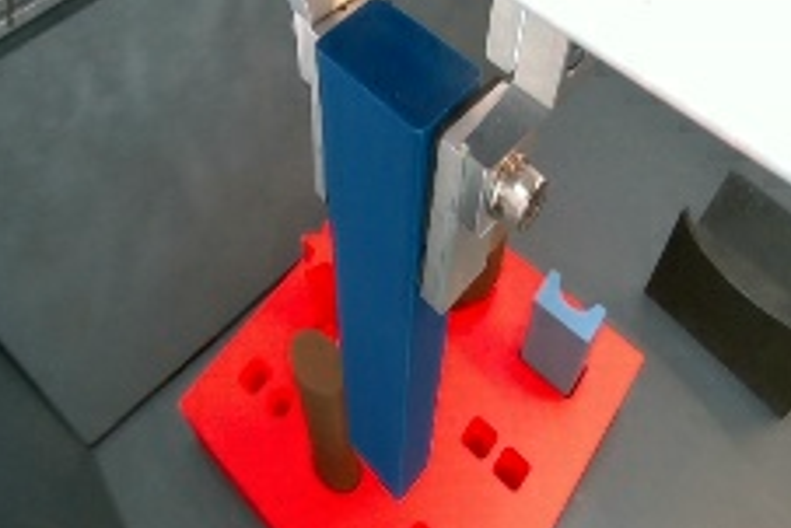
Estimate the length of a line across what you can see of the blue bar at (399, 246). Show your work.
Actual size ≈ 15.4 cm
Endpoints: (399, 12), (399, 494)
Size in the image = 494 - 12 = 482 px
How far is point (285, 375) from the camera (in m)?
0.386
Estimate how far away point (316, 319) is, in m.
0.401
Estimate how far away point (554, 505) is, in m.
0.334
